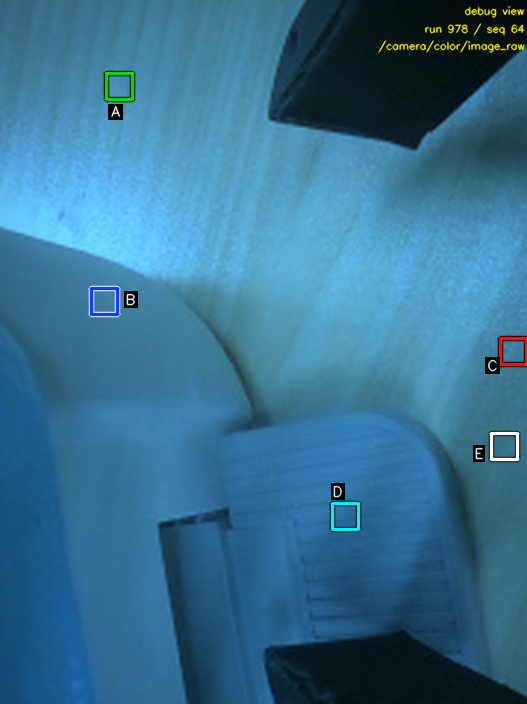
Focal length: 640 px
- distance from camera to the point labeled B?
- about 0.115m
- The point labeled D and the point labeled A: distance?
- about 0.118m
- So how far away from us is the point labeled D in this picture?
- about 0.113m
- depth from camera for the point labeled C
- about 0.110m
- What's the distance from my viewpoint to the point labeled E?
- about 0.108m
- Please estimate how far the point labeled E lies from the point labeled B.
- about 0.074m
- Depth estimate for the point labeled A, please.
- about 0.165m
